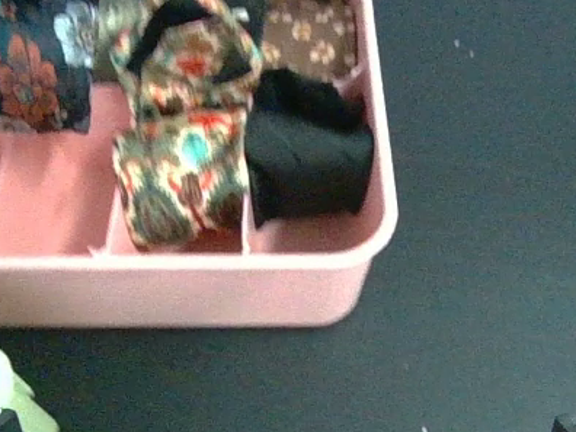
(1) What's the depth to point (15, 300) in m? No need to be exact. Answer in a sentence.
Solution: The camera's distance to point (15, 300) comes out to 0.26 m.
(2) In the actual world, point (48, 9) is how far from point (298, 64) in m? No need to be exact. Answer in a sentence.
Solution: The estimated distance from point (298, 64) to point (48, 9) is 0.14 m.
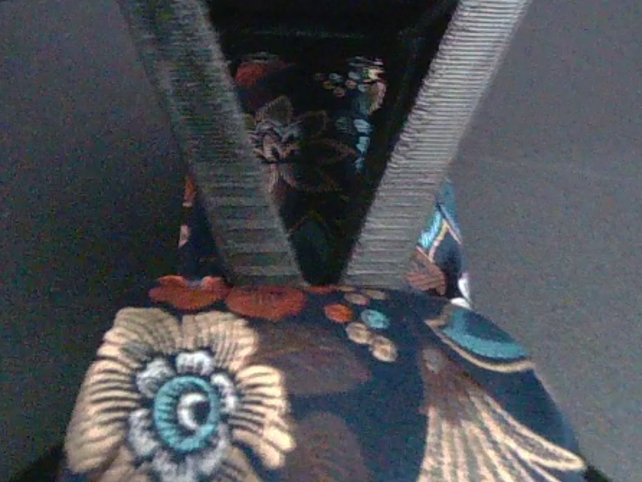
(3) What's the depth to point (526, 344) in m? No need to be exact. Answer in a sentence.
Solution: The camera's distance to point (526, 344) comes out to 0.11 m.
(4) In the actual world, point (634, 275) is how far from point (259, 384) in m? No need to be exact. Answer in a sentence.
Solution: The estimated distance from point (259, 384) to point (634, 275) is 0.10 m.
